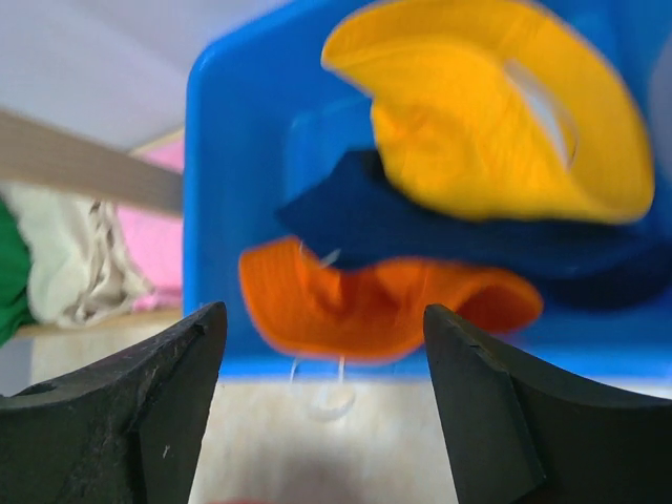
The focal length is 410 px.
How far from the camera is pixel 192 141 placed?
15.12 inches

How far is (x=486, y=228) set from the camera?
28.5cm

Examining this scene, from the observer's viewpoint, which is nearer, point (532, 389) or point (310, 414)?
point (532, 389)

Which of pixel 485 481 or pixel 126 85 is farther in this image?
pixel 126 85

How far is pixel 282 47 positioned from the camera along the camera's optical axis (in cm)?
37.8

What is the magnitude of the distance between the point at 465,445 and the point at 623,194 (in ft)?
0.860

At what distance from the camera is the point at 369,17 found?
32.4 centimetres

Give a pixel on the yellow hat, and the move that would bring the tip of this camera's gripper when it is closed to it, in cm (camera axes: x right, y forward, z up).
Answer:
(495,117), offset (10.8, 12.0, 11.1)

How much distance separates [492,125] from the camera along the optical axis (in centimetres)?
27.2

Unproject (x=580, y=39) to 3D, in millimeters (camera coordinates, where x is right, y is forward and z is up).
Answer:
(197, 327, 174)

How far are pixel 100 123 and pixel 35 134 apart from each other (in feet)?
0.771

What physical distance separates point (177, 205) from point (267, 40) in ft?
0.570

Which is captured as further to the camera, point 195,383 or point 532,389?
point 195,383

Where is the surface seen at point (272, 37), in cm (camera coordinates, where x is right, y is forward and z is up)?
(-5.7, 36.6, 19.5)

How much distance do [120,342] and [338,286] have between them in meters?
0.412

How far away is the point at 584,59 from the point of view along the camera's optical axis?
32.4 cm

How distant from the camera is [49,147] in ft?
0.994

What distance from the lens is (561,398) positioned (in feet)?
0.217
